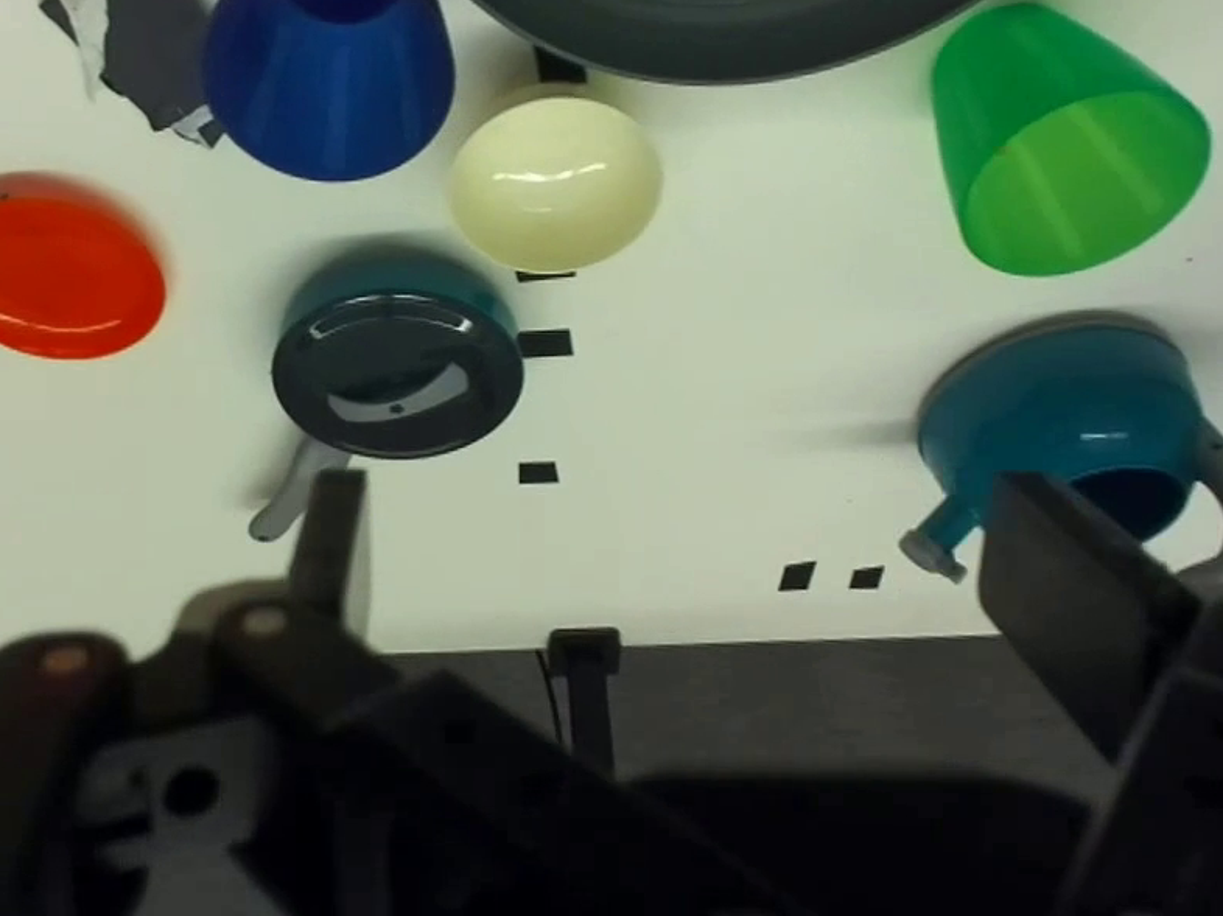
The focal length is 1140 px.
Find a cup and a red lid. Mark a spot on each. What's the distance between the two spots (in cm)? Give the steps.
Cup: at (1071, 134), depth ≈ 36.4 cm
Red lid: at (47, 266), depth ≈ 48.8 cm
Gap across the image ≈ 37.1 cm
Depth gap = 48.8 − 36.4 = 12.4 cm
Distance = √(gap across the image² + depth gap²) = √(37.1² + 12.4²) = 39.1 cm
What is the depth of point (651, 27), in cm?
37.8
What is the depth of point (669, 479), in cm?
61.7
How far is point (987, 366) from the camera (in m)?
0.54
